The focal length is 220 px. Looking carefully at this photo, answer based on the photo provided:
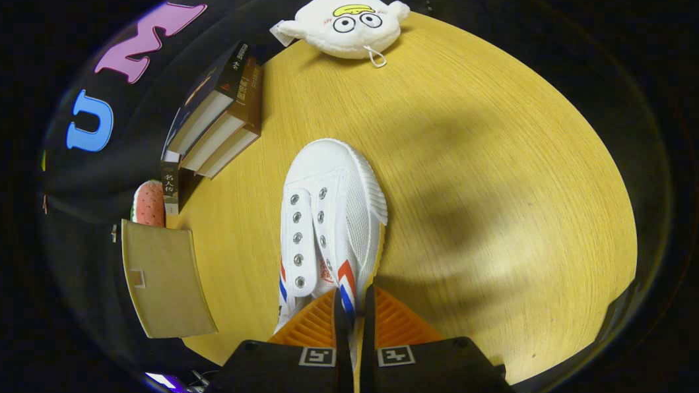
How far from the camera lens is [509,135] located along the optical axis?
0.14m

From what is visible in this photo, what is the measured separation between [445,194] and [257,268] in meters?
0.25

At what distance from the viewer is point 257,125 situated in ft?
1.05

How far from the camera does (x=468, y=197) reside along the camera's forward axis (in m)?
0.15

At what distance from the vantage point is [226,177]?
1.149 ft

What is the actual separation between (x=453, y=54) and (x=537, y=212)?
222mm

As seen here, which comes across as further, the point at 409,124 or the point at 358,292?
the point at 409,124

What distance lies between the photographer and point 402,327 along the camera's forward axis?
0.09 metres

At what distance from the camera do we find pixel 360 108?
22.8 centimetres

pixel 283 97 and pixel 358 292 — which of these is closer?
pixel 358 292

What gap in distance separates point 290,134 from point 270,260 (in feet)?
0.62

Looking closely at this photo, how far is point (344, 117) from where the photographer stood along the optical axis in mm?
236

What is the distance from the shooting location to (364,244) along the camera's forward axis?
0.14 meters

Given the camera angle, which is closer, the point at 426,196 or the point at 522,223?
the point at 522,223

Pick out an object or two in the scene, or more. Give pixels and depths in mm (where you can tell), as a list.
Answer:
- white shoe (331,223): 139 mm
- wooden table (509,177): 135 mm
- plush toy (348,22)

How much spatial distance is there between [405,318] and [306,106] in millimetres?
301

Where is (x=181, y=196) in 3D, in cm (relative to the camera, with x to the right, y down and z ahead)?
(-49.3, -0.6, 49.7)

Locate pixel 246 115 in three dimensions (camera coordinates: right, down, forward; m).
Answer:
(-0.163, -0.148, 0.293)
